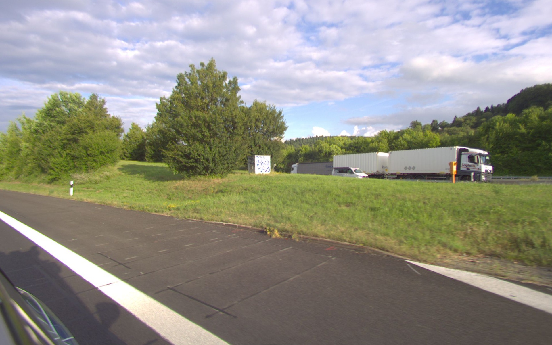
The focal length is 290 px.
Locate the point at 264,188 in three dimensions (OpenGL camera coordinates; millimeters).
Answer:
(-387, -840, -14582)

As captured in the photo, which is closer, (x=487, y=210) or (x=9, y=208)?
(x=487, y=210)

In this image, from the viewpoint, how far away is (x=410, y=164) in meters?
32.3

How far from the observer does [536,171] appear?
51.2 meters

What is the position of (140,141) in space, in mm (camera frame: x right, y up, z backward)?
(-25067, 5576, -54934)

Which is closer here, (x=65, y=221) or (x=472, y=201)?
(x=472, y=201)

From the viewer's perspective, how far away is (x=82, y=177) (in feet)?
93.0

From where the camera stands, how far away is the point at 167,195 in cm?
1698

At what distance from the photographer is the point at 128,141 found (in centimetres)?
5581

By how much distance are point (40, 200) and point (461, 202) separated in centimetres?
2285

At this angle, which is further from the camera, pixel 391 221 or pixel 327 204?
pixel 327 204

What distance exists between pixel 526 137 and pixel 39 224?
71.3 metres

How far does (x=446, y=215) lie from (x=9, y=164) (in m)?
66.4

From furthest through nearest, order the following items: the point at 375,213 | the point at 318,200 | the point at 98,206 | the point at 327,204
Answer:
the point at 98,206 → the point at 318,200 → the point at 327,204 → the point at 375,213

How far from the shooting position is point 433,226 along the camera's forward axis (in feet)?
20.9

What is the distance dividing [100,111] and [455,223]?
37.9 meters

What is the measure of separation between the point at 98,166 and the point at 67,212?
20.9 metres

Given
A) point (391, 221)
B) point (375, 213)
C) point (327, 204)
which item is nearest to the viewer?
point (391, 221)

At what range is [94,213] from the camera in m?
11.3

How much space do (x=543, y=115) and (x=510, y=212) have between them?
221 ft

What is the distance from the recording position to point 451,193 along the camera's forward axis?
401 inches

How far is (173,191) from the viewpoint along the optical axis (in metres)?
17.6

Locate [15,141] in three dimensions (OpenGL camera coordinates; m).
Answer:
(-46.26, 5.25, -51.90)
